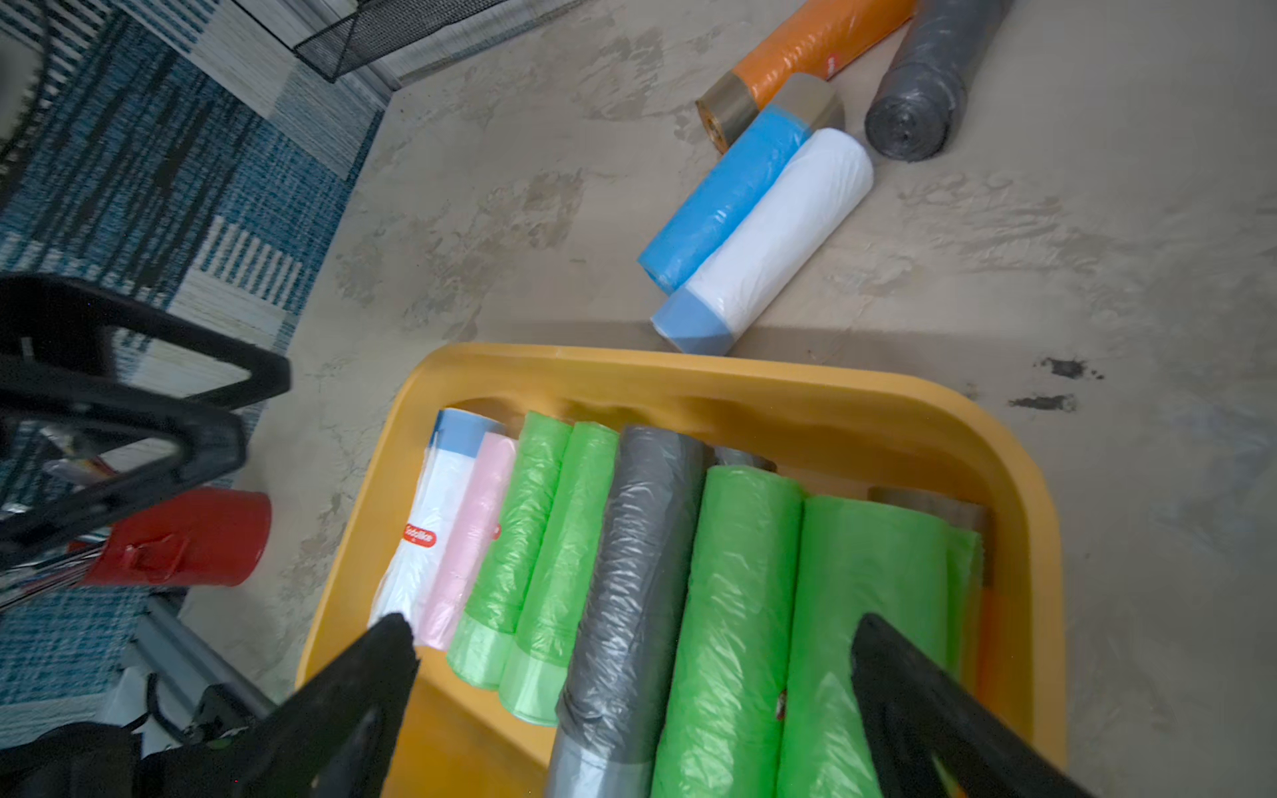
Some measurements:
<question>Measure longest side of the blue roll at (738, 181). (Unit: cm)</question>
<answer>12.9 centimeters</answer>
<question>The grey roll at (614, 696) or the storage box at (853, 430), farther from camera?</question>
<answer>the storage box</answer>
